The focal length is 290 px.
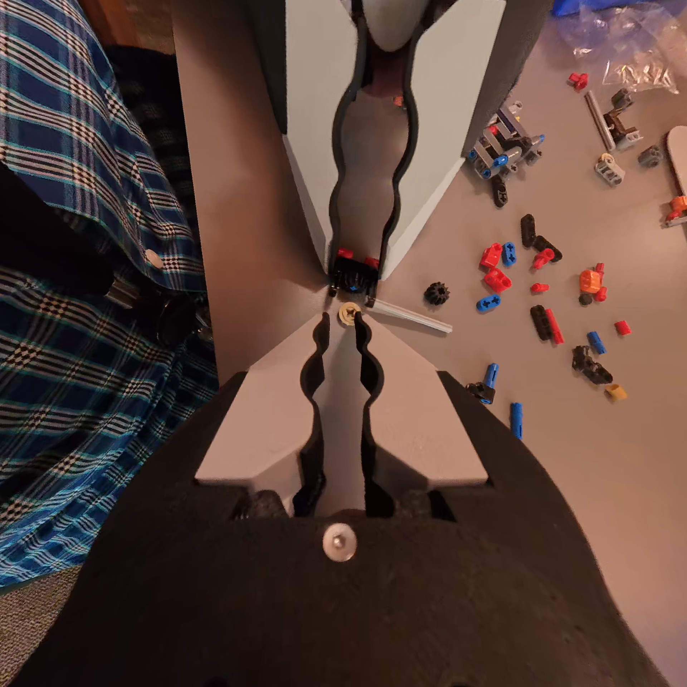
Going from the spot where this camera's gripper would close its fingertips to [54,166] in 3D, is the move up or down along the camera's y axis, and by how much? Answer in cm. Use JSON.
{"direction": "up", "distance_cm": 4.4}

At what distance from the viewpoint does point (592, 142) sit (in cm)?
23.7

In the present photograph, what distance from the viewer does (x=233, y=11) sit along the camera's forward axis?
180 mm

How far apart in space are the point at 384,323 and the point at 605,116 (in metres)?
0.274

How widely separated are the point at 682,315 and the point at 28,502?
1.354ft

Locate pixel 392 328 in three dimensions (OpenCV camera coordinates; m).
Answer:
(0.028, -0.009, 0.165)

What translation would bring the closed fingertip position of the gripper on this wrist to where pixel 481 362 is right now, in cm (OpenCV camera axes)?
(8.3, 2.6, 2.2)

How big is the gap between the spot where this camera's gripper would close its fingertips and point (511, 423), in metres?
0.117

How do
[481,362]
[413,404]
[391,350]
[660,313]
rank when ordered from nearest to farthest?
[413,404] < [391,350] < [481,362] < [660,313]

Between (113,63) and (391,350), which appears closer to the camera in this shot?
(391,350)

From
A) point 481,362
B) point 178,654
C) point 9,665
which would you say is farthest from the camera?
point 9,665

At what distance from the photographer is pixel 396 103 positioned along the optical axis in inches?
7.70

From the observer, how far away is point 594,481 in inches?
6.93

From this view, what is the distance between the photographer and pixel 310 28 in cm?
9.5

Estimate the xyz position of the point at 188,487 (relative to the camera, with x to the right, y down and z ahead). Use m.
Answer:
(-0.033, 0.031, 0.061)

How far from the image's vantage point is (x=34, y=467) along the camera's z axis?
117mm

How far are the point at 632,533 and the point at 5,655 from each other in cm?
119.4

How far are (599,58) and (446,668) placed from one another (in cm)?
42.6

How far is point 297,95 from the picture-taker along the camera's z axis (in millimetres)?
106

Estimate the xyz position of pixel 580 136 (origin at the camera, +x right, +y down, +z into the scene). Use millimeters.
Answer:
(193, -169, 235)

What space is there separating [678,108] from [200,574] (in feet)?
1.610

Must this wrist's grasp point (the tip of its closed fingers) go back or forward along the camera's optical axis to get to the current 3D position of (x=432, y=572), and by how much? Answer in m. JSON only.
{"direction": "back", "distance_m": 0.106}

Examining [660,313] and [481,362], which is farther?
[660,313]

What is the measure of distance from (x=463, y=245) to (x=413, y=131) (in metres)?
0.095

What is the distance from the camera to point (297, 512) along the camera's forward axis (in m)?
0.135

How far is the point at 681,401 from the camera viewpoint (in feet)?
0.673

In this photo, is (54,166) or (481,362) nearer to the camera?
(54,166)
